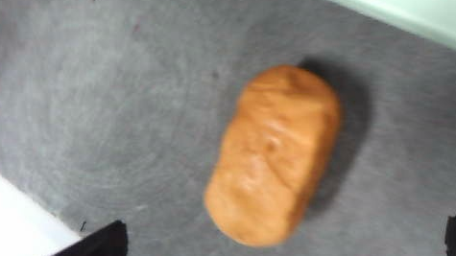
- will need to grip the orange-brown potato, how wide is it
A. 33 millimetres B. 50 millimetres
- B.
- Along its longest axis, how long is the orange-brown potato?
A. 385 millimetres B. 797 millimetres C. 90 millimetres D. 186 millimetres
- C.
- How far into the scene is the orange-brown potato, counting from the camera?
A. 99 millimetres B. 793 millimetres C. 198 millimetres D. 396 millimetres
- C.
